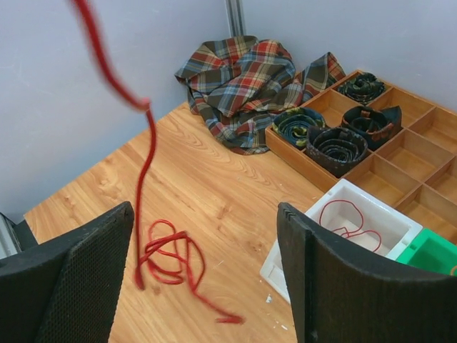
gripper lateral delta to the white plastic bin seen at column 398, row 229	9.8 inches right.
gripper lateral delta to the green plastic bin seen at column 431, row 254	10.9 inches right.
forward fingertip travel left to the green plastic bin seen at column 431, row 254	3.4 inches.
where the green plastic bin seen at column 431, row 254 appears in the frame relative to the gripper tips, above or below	Below.
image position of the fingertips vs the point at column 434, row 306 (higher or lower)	Higher.
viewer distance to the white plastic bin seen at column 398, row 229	16.1 inches.
